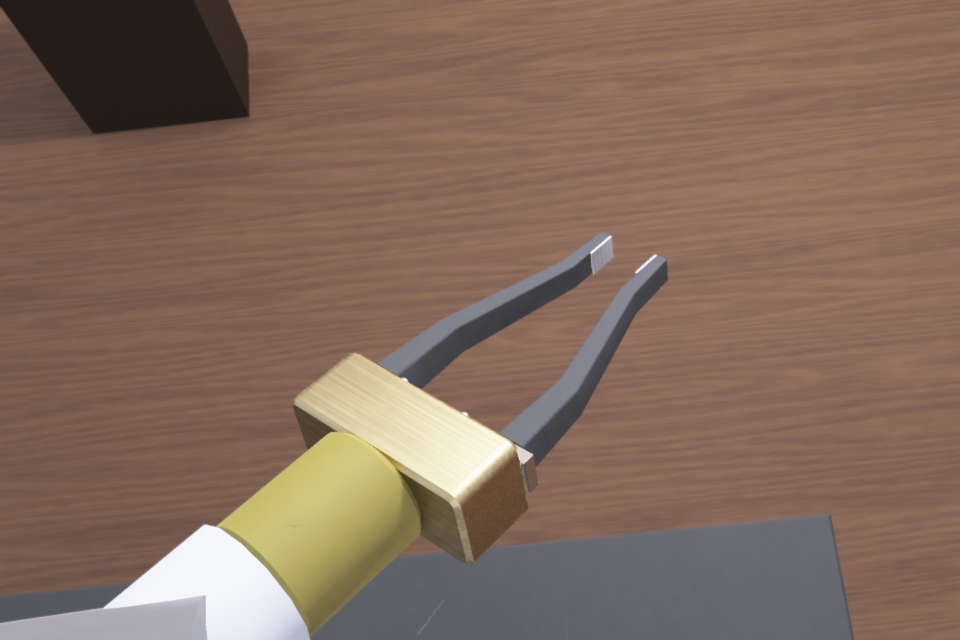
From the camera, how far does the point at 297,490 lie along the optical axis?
45.9cm

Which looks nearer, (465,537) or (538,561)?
(465,537)

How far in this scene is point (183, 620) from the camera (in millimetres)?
410

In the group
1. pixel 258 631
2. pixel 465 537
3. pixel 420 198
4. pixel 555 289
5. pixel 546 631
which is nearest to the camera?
pixel 258 631

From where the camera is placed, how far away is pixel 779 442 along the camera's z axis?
1615 millimetres

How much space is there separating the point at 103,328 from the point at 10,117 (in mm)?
385

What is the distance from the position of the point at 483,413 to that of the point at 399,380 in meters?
1.156

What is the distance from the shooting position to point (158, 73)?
5.609 feet

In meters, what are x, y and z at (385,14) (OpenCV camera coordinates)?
(-0.143, -0.461, 1.886)

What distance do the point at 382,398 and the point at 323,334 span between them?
1.225 m

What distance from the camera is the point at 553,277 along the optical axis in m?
0.562

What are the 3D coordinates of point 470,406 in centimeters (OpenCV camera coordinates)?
(-1.3, 11.5, 166.1)

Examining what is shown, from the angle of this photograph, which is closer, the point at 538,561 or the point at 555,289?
the point at 555,289

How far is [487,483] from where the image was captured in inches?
18.26

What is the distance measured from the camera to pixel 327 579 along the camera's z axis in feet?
1.476

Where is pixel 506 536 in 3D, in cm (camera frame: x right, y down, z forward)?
(3.4, 27.6, 159.7)

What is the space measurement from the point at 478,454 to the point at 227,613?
10.8cm

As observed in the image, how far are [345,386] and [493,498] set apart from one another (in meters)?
0.081

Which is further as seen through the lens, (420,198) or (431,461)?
(420,198)

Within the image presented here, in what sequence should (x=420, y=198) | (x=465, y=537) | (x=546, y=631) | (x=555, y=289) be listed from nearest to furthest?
(x=465, y=537) < (x=555, y=289) < (x=546, y=631) < (x=420, y=198)

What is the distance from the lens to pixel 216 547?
441 millimetres

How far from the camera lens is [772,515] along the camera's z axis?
1.583 metres

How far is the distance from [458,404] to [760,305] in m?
0.427
